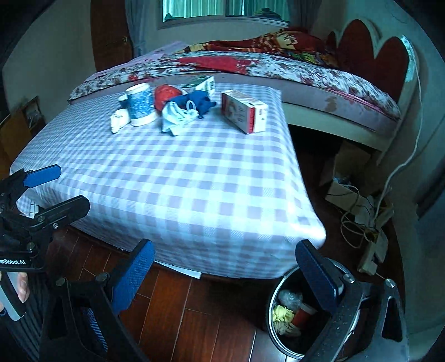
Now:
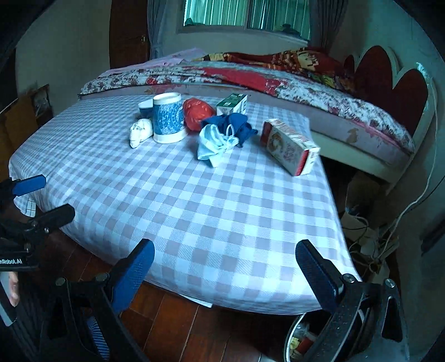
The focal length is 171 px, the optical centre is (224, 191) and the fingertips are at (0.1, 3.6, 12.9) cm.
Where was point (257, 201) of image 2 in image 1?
[207, 155]
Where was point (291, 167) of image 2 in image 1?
[244, 126]
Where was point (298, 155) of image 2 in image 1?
[247, 113]
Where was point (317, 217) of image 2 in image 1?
[265, 163]
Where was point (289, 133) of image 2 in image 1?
[240, 98]
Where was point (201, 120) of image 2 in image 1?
[166, 101]
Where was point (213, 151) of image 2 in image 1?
[175, 123]
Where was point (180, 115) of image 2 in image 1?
[150, 100]
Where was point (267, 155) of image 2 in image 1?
[225, 121]
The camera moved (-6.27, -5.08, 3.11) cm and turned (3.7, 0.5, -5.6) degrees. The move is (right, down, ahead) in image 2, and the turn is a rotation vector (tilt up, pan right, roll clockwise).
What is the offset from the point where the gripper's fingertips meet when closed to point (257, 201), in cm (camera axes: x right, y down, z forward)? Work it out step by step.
In image 1: (207, 155)
Lens distortion: small
With the camera's turn undone = (207, 155) rotated by (-3.7, -0.5, 5.6) degrees = (209, 165)
Disparity in x = 209 - 257 = -48 px
Pixels from centre = 209 - 224 = -15 px
Depth = (focal length · move right - pixels from centre · move ahead) / disparity = (171 · (-6.27) - (-15) · 3.11) / (-48) = (-1072.17 - (-46.65)) / (-48) = -1025.52 / (-48) = 21.4 cm
Right of the camera = (x - centre x) · depth / focal length = (257 - 224) · 21.4 / 171 = 4.1 cm
Down from the camera = (y - centre y) · depth / focal length = (201 - 191) · 21.4 / 171 = 1.3 cm
From the fingertips = (right, down, depth) - fingertips = (4.1, 1.3, 21.4) - (0.1, 3.6, 12.9) = (4.0, -2.3, 8.5) cm
Would the fingertips close on that exact spot? no
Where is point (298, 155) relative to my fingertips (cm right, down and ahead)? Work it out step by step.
In image 1: (247, 113)
Lens distortion: too large to triangulate
Depth ≈ 22.7 cm
Right of the camera ≈ 10.8 cm
Down from the camera ≈ -5.3 cm
From the fingertips = (right, down, depth) - fingertips = (10.8, -5.3, 22.7) - (0.1, 3.6, 12.9) = (10.7, -8.9, 9.8) cm
Would the fingertips close on that exact spot? no
